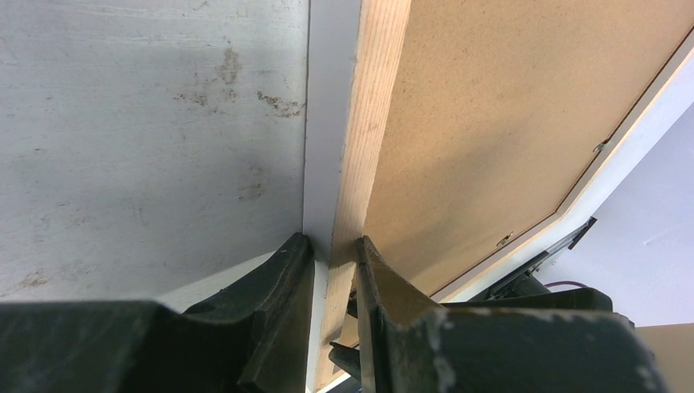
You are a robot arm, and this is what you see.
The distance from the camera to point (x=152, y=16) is 71 mm.
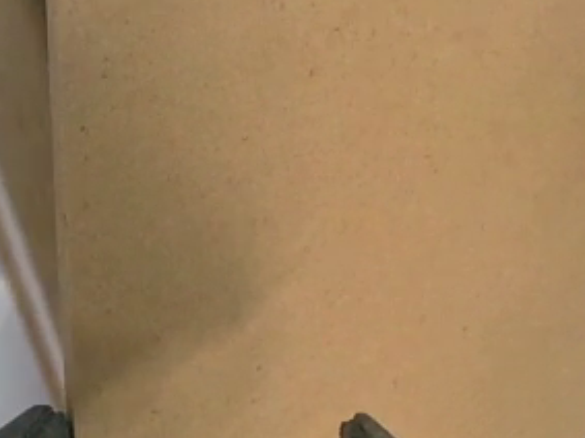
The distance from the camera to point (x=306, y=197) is 153 mm.
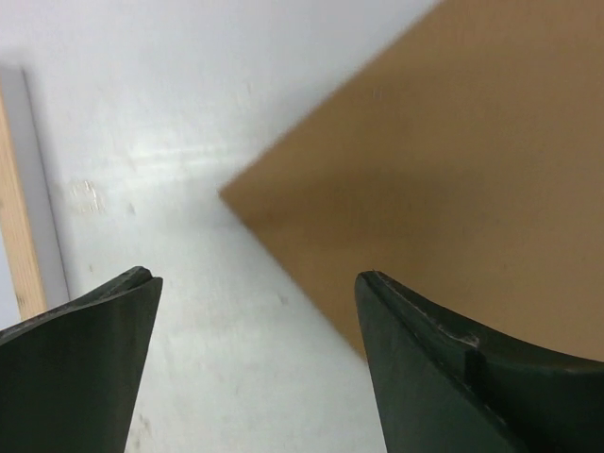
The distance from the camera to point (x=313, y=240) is 211 mm.
